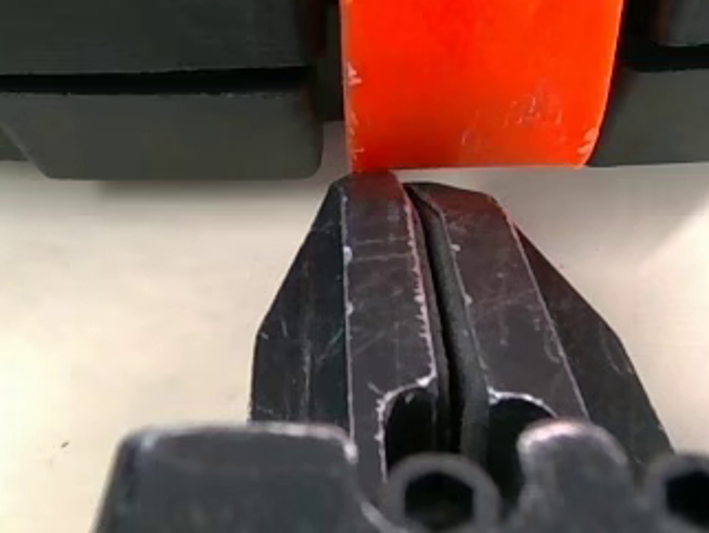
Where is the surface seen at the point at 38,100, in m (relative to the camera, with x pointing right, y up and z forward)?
(-0.034, 0.018, 0.093)

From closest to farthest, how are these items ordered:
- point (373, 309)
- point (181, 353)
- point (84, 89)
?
point (373, 309)
point (84, 89)
point (181, 353)

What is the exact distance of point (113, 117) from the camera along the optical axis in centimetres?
9.6

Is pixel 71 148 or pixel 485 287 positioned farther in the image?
pixel 71 148

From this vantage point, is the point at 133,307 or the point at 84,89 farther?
the point at 133,307

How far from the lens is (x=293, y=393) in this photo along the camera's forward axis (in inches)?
2.51

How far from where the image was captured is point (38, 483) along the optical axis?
0.351 feet

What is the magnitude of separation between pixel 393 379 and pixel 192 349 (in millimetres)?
54

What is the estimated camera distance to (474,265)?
0.075m

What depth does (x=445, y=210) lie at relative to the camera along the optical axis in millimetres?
84

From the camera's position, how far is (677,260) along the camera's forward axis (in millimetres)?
110

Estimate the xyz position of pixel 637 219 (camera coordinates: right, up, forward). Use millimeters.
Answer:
(37, 6, 113)

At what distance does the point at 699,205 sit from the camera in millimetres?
113

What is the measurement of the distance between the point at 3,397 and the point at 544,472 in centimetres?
8.1

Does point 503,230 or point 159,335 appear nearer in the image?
point 503,230

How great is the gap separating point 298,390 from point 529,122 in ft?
0.117

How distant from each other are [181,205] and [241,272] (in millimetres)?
14

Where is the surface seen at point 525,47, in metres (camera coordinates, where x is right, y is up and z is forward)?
(0.015, 0.019, 0.076)

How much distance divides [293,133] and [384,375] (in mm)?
42

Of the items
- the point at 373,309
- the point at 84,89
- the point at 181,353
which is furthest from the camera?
the point at 181,353

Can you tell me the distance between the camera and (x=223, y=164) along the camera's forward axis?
0.356 ft

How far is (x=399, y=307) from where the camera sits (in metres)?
0.069
